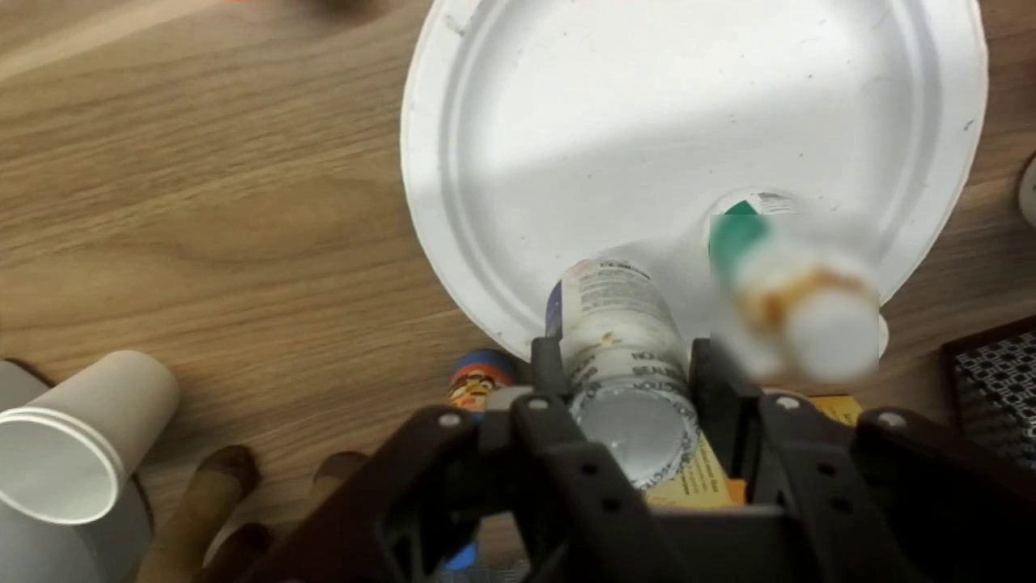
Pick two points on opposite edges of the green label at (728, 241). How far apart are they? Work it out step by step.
True span ≈ 2.6 cm
Opposite edges: (711, 264), (754, 210)
Apparent span = √((754 − 711)² + (264 − 210)²) = 69 px
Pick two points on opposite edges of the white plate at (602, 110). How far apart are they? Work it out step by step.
True span ≈ 21.7 cm
Opposite edges: (404, 178), (965, 178)
Apparent span = 965 − 404 = 561 px
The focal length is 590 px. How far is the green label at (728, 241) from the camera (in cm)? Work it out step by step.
Depth = focal length × true span ÷ apparent span = 590 × 2.6 ÷ 69 = 22.2 cm
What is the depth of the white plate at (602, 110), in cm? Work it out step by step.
Depth = focal length × true span ÷ apparent span = 590 × 21.7 ÷ 561 = 22.8 cm
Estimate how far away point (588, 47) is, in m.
0.232
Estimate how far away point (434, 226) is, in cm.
24.8
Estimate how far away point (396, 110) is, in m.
0.248
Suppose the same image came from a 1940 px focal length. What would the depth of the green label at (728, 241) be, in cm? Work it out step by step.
Depth = focal length × true span ÷ apparent span = 1940 × 2.6 ÷ 69 = 73.1 cm
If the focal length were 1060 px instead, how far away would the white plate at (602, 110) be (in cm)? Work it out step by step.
Depth = focal length × true span ÷ apparent span = 1060 × 21.7 ÷ 561 = 41.0 cm
